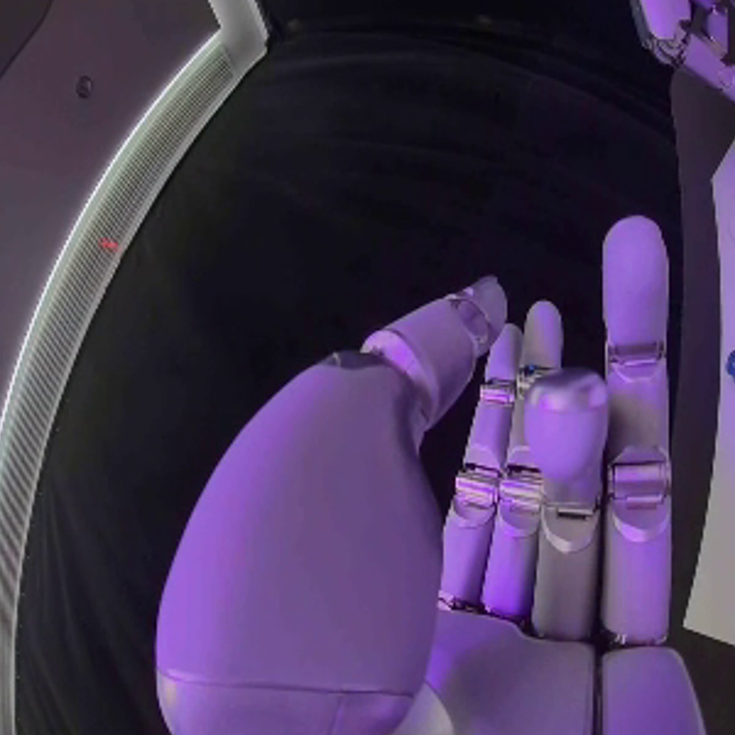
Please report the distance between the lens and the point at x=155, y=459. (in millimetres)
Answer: 699 millimetres.
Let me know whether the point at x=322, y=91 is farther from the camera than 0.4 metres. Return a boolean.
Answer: True
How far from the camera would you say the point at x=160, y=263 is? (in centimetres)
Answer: 94.2 centimetres.
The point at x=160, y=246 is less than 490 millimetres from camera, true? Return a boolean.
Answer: False
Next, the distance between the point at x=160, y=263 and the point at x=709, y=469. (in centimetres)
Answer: 125.1 centimetres.
